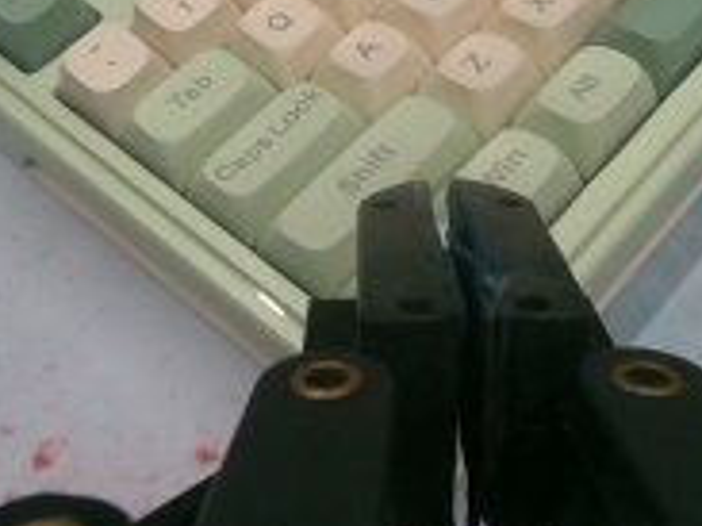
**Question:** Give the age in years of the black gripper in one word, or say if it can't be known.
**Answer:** Unknown

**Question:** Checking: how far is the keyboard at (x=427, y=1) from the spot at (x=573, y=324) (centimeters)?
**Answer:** approx 9.9 centimetres

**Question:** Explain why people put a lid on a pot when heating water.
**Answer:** A lid traps heat and steam, so the water boils faster and uses less energy.

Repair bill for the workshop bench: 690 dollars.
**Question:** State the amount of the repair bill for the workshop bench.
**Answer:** 690 dollars

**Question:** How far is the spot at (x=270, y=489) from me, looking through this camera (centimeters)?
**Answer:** Its depth is about 6.4 centimetres.

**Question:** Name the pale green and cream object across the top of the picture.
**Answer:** A computer keyboard

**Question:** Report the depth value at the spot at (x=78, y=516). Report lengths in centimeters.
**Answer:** 6.5 centimetres.

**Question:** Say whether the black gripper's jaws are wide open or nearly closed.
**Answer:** Nearly closed

